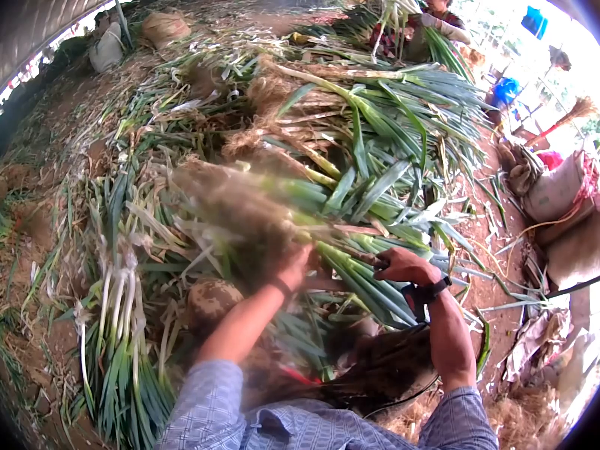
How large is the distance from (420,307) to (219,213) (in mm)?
694

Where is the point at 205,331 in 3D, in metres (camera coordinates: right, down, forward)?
(-0.176, 0.204, 0.377)

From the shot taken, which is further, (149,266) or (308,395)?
(149,266)

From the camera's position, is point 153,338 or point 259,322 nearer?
point 259,322

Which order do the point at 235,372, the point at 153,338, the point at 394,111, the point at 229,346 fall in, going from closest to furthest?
the point at 235,372
the point at 229,346
the point at 394,111
the point at 153,338

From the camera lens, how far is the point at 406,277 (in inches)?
16.42

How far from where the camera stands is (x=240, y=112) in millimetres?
1099

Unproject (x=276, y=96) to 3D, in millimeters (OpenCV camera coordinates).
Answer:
(-75, -429, 685)

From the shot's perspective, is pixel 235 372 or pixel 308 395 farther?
pixel 308 395

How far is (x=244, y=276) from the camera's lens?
2.548 ft

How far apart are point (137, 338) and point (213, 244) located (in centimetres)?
53.0

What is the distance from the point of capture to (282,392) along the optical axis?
0.42 meters

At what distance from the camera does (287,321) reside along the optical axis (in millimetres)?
781

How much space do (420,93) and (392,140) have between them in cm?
23.4

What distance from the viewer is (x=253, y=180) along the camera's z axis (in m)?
0.59

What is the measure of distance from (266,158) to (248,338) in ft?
1.72

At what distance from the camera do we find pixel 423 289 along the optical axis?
0.39 metres

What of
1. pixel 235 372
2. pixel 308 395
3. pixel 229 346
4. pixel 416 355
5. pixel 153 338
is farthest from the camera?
pixel 153 338

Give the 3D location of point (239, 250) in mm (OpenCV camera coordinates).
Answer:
(-206, 88, 764)

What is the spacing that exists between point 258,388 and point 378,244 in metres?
0.47

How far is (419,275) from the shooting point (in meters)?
0.39

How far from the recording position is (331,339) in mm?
770

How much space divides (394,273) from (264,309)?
0.27 m
